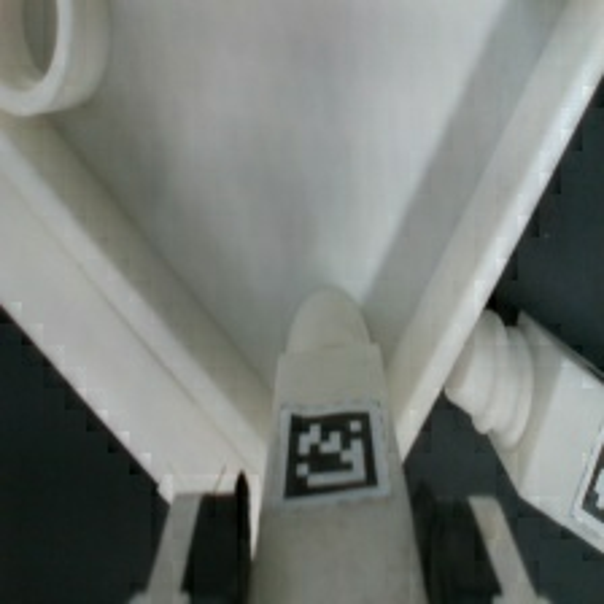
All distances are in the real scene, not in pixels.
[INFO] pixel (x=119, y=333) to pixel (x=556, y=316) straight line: 160 mm
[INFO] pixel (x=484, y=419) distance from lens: 149 mm
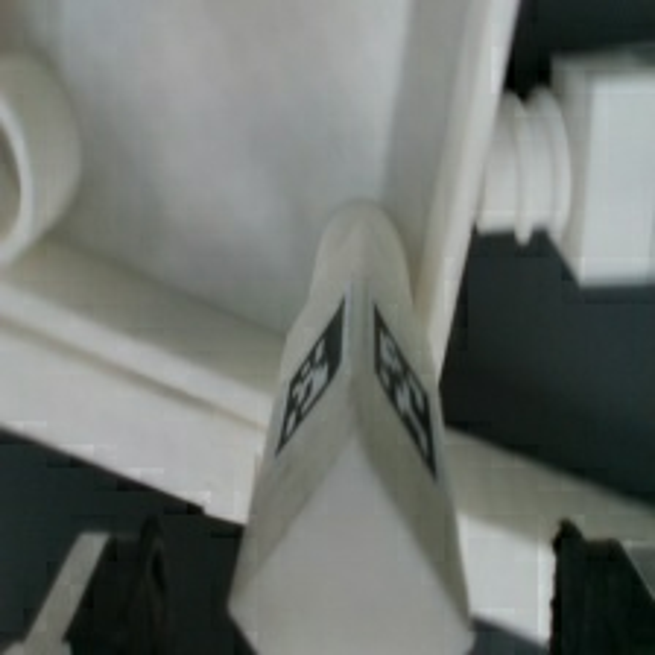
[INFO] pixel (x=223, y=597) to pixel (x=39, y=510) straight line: 82 mm
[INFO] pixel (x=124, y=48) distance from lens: 151 mm
